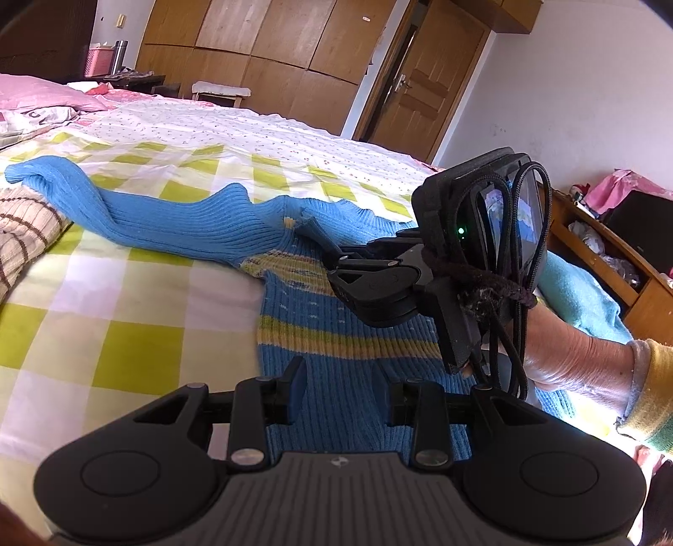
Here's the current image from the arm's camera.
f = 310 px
> Which is nearer to us in this shot, the spot at (413, 43) or the light blue cloth @ (576, 290)?
light blue cloth @ (576, 290)
> The small blue knit sweater @ (332, 319) or the spot at (515, 418): which one is nearer the camera?
spot at (515, 418)
> If you measured straight from the small blue knit sweater @ (332, 319) to the light blue cloth @ (576, 290) with a ruler, what would you get (cm)? Digits only.
46.6
> I want to know how far the spot at (287, 274) is from the spot at (576, 349). (Unit: cm) Digits only.
22.7
> Of the spot at (400, 317) and the spot at (255, 389), is the latter farther from the camera?
No
> Please tell me the depth of the spot at (287, 274) as seen from the camera. (Unit: cm) Digits only.
25.9
> I want to know how far the spot at (147, 281) is from the camera. (Unit: cm) Digits only.
20.5
> Any idea how far the spot at (413, 43) is from the spot at (515, 418) (cm)? Digits only.
307.3
